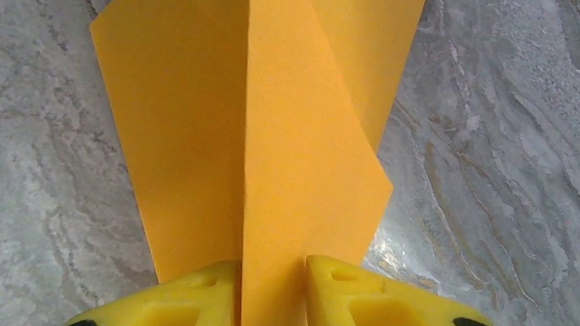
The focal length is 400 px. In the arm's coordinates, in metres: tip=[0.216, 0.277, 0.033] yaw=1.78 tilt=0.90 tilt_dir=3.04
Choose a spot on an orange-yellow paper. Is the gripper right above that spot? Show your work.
Orange-yellow paper: pixel (271, 80)
Spot straight below the gripper: (275, 278)
Error right in the picture ≈ -0.009 m
Error up in the picture ≈ 0.039 m
Picture right, in the arm's axes = (cos(yaw), sin(yaw)) = (cos(1.78), sin(1.78)) = (-0.208, 0.978)
Picture up, in the arm's axes = (-sin(yaw), cos(yaw)) = (-0.978, -0.208)
Move = error right · picture right + error up · picture up = -0.009 · (-0.208, 0.978) + 0.039 · (-0.978, -0.208) = (-0.036, -0.017) m
Target = tip + move = (0.216, 0.277) + (-0.036, -0.017) = (0.180, 0.260) m
Length of the move = √((-0.036)² + (-0.017)²) = 0.040 m
Lined up (within 0.02 m)? 0.040 ≥ 0.02, so no
